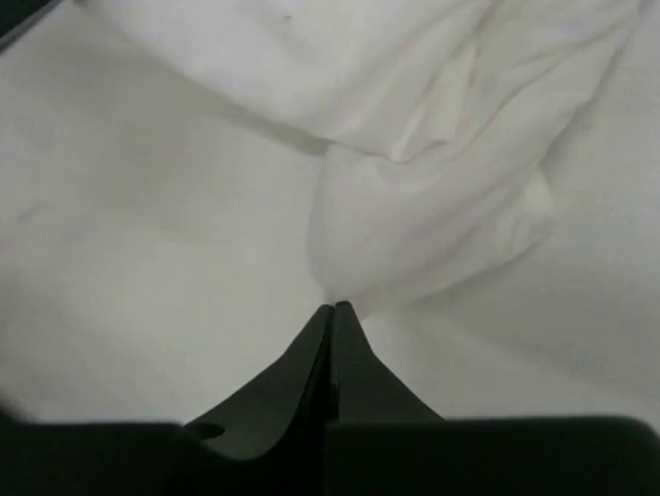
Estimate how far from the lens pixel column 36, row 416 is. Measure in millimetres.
357

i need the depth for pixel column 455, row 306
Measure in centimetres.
20.6

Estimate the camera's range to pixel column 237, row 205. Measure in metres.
0.261

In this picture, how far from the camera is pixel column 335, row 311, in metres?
0.141

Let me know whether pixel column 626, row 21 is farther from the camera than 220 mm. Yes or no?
no

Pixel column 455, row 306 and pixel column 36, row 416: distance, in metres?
0.277

